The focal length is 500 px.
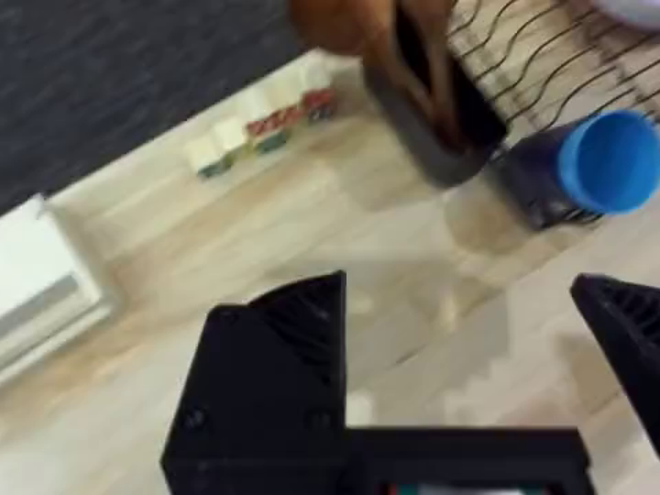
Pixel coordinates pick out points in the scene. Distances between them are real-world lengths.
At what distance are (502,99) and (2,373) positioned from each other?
1.775 ft

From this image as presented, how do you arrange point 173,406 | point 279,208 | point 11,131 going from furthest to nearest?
point 11,131 > point 279,208 > point 173,406

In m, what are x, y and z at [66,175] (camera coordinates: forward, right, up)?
(1.389, -0.714, 0.196)

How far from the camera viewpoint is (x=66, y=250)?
1.424 ft

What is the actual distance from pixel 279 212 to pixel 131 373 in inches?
7.91

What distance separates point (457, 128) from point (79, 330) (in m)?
0.376

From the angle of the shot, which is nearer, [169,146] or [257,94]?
[257,94]

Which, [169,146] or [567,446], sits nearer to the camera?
[567,446]

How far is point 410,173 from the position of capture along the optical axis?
49.9 centimetres

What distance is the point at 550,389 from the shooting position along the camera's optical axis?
45.0 centimetres

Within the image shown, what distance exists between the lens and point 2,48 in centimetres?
147.8

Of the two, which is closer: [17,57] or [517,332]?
[517,332]

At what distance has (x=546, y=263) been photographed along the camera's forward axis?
1.561ft

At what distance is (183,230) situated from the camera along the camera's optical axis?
1.609 ft

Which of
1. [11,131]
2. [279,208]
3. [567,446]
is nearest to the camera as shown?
[567,446]

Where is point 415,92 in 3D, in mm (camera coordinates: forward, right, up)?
(385, 66, 119)

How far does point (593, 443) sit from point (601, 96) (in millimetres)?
344

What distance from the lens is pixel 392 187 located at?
496 mm

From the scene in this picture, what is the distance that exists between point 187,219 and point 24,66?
51.62 inches

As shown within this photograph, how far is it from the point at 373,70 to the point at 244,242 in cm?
19.8

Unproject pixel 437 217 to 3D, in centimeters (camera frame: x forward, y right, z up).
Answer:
(48.8, 10.6, 2.9)

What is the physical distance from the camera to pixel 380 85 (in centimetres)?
42.5

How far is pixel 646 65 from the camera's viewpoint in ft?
1.705
